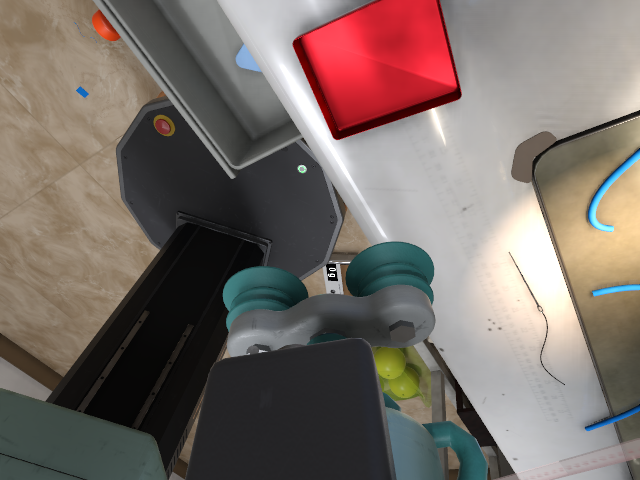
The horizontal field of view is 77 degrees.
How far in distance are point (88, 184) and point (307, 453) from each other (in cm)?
152.6

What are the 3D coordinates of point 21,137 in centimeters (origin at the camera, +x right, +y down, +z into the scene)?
(-94.8, -32.5, 128.5)

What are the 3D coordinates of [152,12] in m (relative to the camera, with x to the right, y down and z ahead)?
(-0.129, -0.175, 0.311)

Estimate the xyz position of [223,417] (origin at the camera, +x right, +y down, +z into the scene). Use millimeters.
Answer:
(-16, 30, 68)

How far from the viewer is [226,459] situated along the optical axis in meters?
0.062

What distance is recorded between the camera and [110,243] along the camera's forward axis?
60.02 inches

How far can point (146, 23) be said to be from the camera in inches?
11.85

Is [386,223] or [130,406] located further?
[130,406]

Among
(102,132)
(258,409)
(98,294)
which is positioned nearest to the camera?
(258,409)

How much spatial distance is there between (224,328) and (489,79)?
719 millimetres

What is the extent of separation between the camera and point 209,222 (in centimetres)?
100.3

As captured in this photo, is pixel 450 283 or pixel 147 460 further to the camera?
pixel 147 460

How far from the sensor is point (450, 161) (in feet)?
0.822

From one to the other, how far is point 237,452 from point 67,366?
8.775 feet

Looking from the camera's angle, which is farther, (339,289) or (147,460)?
(339,289)

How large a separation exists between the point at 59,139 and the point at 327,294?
1430 millimetres

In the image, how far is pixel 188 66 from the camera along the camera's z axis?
1.078ft

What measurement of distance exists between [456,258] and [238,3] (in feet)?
0.710

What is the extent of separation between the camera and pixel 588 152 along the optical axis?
0.752 ft

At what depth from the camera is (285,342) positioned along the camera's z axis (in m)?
0.134

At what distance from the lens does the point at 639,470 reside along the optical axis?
1.388 ft

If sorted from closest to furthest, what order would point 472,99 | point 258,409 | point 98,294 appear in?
point 258,409
point 472,99
point 98,294

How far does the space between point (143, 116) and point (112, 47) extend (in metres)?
0.337
